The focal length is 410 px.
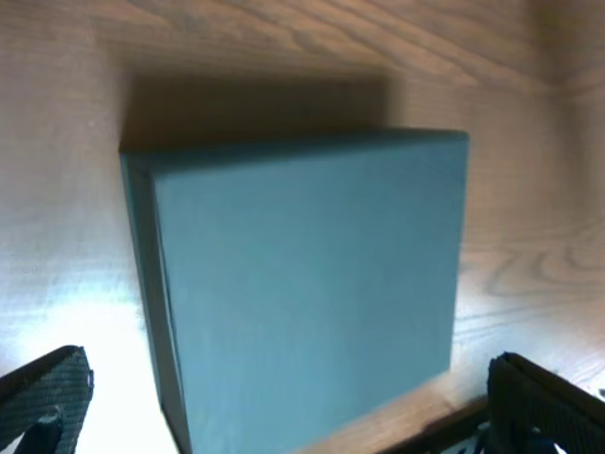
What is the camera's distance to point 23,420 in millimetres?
71

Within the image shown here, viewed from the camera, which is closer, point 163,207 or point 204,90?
point 163,207

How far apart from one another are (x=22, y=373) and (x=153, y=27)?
0.208 metres

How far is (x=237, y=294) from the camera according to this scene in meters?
0.198

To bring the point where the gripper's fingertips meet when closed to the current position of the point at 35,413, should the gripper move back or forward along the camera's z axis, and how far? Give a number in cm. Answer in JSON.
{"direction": "back", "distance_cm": 2.0}

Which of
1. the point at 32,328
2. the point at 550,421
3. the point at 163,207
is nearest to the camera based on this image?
the point at 550,421

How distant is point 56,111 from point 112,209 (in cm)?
6.0

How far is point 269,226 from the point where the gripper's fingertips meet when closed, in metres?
0.109

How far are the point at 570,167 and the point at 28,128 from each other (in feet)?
1.820

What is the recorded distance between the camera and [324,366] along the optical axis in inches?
9.44

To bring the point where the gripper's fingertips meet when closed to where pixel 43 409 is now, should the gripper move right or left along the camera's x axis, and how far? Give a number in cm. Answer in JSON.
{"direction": "left", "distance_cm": 4.7}

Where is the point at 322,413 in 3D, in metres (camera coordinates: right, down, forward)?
(0.012, 0.113, 0.248)

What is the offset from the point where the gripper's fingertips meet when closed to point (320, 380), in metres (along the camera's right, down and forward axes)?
(0.014, 0.056, 0.146)

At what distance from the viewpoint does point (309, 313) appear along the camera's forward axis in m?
0.224

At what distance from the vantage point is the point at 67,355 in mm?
85

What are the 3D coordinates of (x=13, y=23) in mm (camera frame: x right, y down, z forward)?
(-140, -99, 193)

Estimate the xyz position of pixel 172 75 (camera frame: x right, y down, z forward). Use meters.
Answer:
(-0.077, -0.089, 0.237)

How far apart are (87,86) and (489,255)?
416 mm

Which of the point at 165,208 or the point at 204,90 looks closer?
the point at 165,208

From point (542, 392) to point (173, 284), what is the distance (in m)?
0.145

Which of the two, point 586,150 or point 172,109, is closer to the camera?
point 172,109

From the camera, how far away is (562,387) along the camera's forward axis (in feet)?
0.245

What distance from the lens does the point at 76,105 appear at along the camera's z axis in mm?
215

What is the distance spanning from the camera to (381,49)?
1.027 ft

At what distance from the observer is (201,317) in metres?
0.190

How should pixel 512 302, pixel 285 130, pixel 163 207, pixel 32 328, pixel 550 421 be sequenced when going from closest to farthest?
pixel 550 421
pixel 163 207
pixel 32 328
pixel 285 130
pixel 512 302

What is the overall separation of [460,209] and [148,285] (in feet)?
0.664
